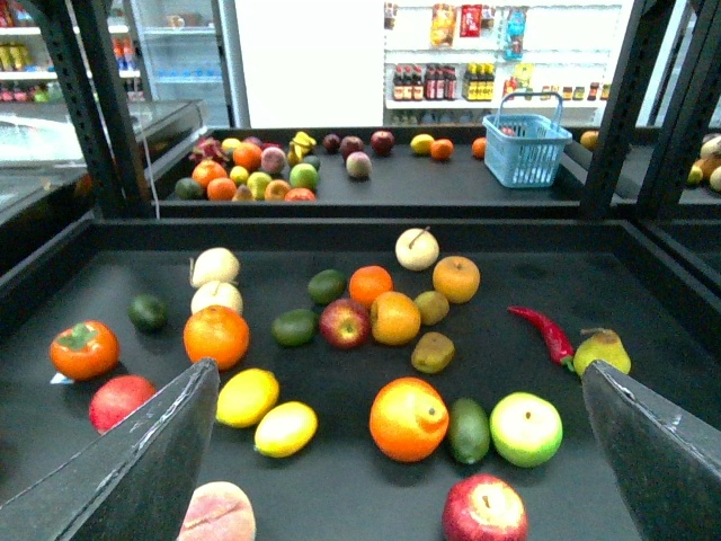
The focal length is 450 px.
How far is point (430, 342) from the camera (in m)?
0.681
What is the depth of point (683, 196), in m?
1.275
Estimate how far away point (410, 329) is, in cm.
71.0
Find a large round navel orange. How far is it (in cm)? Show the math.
Position in the image: (408, 419)
Opposite edges: (379, 391), (436, 448)
Size in pixels = sqrt((436 - 379)**2 + (448 - 391)**2) = 81 px
True size ~ 9.2 cm
Depth = focal length * true size / size in pixels = 450 * 9.2 / 81 = 51.1 cm
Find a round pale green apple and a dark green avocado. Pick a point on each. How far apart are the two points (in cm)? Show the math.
Round pale green apple: at (524, 427), depth ~ 51.4 cm
Dark green avocado: at (469, 429), depth ~ 53.1 cm
Difference across the image ~ 6.0 cm
Depth difference = 53.1 - 51.4 = 1.7 cm
Straight-line distance = sqrt(difference across the image**2 + depth difference**2) = sqrt(6.0**2 + 1.7**2) = 6.2 cm
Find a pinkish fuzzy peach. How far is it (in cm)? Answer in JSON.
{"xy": [217, 514], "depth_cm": 42.8}
